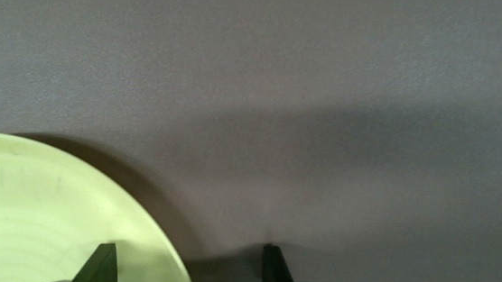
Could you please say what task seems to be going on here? Unclear, perhaps reaching for a plate
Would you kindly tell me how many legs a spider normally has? Eight legs
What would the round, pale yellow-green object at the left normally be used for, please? Holding or serving food
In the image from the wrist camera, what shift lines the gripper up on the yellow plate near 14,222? 76 mm left, then 23 mm up
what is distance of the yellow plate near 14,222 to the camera Approximately 150 mm
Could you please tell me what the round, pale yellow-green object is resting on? A plain grey surface
